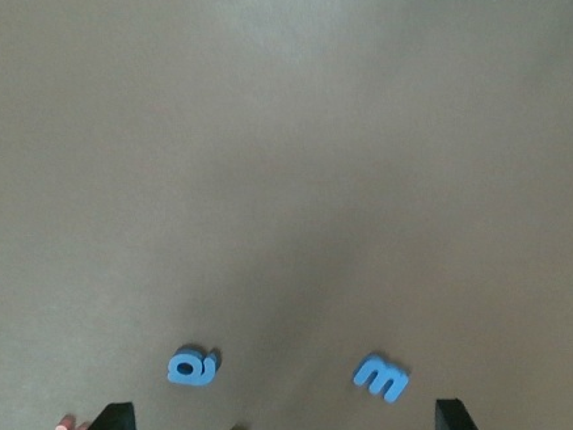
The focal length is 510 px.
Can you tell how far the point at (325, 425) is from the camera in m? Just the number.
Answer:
0.377
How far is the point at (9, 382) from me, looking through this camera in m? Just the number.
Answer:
0.371
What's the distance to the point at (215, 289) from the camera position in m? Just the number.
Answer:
0.353
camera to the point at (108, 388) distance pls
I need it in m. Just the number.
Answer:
0.372
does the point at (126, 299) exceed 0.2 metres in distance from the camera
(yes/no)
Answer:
yes
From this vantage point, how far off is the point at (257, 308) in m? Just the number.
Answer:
0.356
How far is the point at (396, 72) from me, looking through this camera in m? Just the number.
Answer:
0.318
